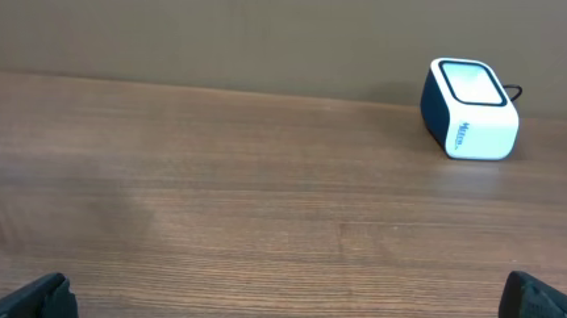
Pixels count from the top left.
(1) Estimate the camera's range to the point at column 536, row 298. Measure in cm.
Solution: 8.2 centimetres
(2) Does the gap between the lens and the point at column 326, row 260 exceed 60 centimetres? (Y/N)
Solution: N
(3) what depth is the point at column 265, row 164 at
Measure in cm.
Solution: 45.8 centimetres
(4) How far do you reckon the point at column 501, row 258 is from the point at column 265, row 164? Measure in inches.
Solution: 9.5 inches
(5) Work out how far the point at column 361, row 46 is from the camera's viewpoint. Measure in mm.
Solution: 602 millimetres
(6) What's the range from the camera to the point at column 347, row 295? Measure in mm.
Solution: 319 millimetres
